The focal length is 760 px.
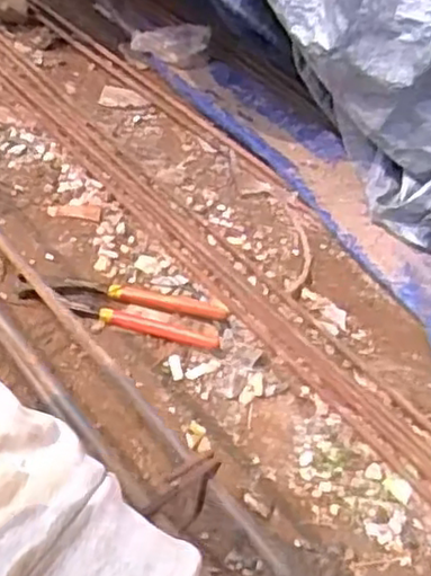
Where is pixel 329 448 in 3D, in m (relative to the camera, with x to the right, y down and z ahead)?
(0.102, 0.147, 0.709)

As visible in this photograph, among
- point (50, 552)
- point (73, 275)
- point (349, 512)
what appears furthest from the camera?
point (73, 275)

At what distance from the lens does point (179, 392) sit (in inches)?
28.75

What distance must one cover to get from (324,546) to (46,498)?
41.5 centimetres

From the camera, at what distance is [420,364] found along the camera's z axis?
794 mm

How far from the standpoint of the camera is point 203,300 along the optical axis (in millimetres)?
810

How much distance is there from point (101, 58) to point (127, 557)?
103.0 cm

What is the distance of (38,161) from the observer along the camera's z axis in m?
0.966

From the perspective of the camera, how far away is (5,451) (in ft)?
0.907

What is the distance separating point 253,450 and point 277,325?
155 mm

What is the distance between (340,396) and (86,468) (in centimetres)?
48.8

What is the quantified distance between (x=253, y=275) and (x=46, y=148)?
0.340 meters

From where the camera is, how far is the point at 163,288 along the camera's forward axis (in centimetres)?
81.9

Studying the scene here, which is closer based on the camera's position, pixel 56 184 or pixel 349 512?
pixel 349 512

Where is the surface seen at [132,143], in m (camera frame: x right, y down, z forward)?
(-0.114, -0.192, 1.019)

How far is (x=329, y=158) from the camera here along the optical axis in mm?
1036

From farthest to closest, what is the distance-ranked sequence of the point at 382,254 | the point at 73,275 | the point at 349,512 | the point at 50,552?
the point at 382,254 > the point at 73,275 > the point at 349,512 > the point at 50,552

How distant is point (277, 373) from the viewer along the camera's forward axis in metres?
0.764

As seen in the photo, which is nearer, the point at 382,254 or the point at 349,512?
the point at 349,512

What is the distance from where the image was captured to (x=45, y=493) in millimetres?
273

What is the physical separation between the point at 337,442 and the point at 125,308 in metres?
0.245

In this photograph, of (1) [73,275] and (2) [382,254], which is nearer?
(1) [73,275]

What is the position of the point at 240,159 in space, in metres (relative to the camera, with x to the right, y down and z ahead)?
(0.029, -0.168, 1.018)
